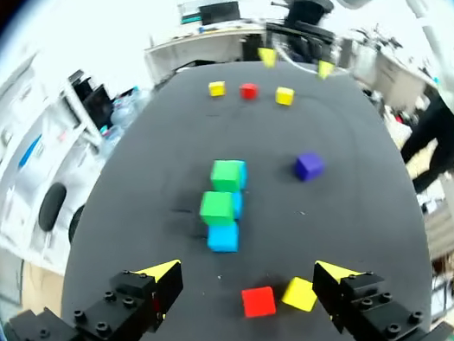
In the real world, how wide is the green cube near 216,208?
Somewhere near 3.4 centimeters.

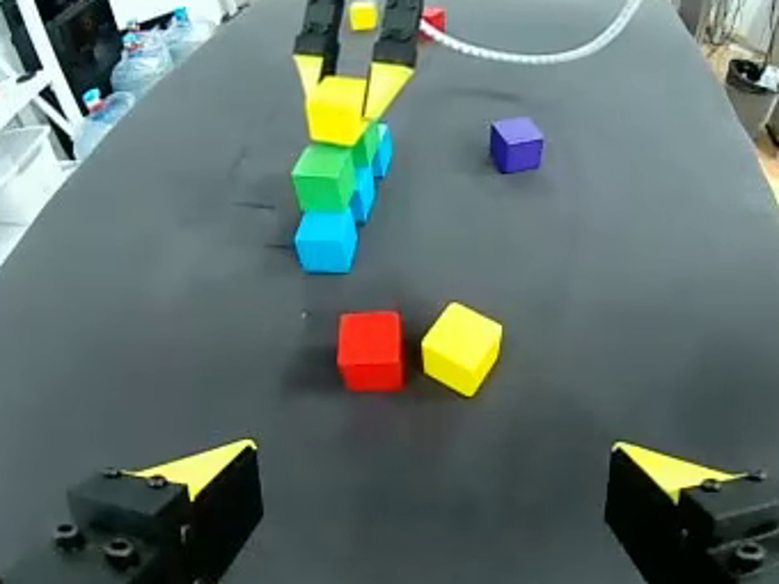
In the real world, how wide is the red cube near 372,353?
Somewhere near 3.2 centimeters.

